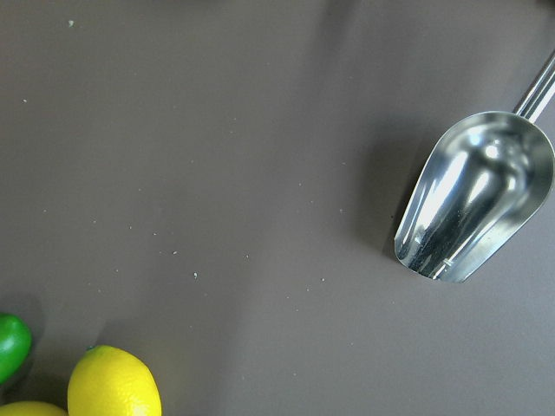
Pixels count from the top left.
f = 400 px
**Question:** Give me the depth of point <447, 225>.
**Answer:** About 0.342 m.

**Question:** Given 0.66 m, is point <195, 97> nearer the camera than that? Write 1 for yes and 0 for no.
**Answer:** 1

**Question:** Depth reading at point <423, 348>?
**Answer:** About 0.357 m.

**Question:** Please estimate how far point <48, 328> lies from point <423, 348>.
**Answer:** About 0.337 m.

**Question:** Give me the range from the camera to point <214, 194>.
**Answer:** About 0.362 m.

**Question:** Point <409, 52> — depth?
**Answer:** About 0.363 m.

